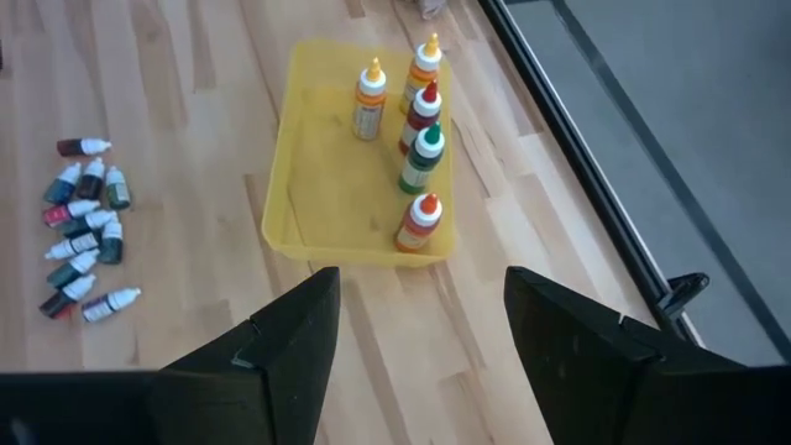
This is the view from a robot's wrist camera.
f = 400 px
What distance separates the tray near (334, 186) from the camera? 47.1 cm
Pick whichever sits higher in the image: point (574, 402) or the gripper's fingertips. The gripper's fingertips
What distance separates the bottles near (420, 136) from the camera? 39.9 cm
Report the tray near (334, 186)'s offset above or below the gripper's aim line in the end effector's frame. Down 7.4 cm
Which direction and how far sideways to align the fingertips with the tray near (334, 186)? Left 8.0 cm
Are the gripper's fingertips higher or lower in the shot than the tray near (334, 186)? Lower
